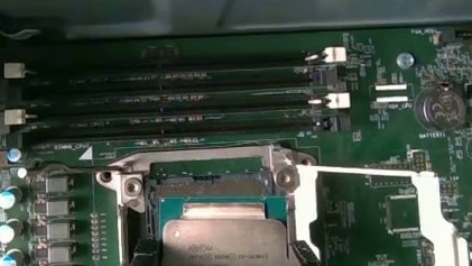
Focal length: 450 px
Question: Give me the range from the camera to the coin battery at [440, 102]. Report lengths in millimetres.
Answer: In camera coordinates, the coin battery at [440, 102] has a depth of 208 mm.

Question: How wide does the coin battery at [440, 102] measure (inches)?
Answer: A grasp on the coin battery at [440, 102] requires a jaw opening of about 1 in.

